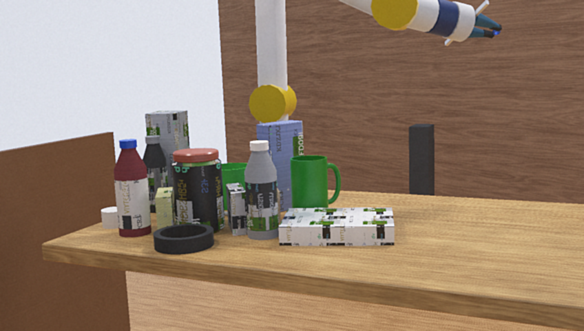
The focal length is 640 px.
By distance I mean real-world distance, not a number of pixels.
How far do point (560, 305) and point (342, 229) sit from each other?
35.2cm

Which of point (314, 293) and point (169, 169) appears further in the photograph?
point (169, 169)

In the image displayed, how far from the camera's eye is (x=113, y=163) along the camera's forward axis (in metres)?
1.668

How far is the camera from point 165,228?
1.049 meters

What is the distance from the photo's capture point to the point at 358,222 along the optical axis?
1.013 meters

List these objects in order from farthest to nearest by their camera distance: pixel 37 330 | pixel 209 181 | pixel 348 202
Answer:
pixel 37 330, pixel 348 202, pixel 209 181

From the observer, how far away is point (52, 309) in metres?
1.495

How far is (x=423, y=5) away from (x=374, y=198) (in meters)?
0.401

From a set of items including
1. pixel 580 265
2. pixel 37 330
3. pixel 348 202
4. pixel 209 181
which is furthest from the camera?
pixel 37 330

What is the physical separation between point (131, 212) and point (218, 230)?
0.498 feet

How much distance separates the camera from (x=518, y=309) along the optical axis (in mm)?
757

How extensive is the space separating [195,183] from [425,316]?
2002 millimetres

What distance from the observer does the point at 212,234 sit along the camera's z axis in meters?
1.021

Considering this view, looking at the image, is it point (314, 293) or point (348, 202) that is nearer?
point (314, 293)

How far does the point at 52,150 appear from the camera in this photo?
147.8cm

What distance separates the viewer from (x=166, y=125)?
1.282 metres

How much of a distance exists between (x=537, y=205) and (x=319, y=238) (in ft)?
1.550

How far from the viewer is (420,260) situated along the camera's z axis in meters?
0.913

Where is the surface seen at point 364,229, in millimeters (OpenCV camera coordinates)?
(113, 99, 989)

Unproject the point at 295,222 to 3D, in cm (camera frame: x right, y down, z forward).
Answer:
(0.5, 9.2, 102.9)

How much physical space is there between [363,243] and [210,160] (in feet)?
0.960

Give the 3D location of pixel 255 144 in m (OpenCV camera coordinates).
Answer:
(-0.060, -0.034, 1.032)
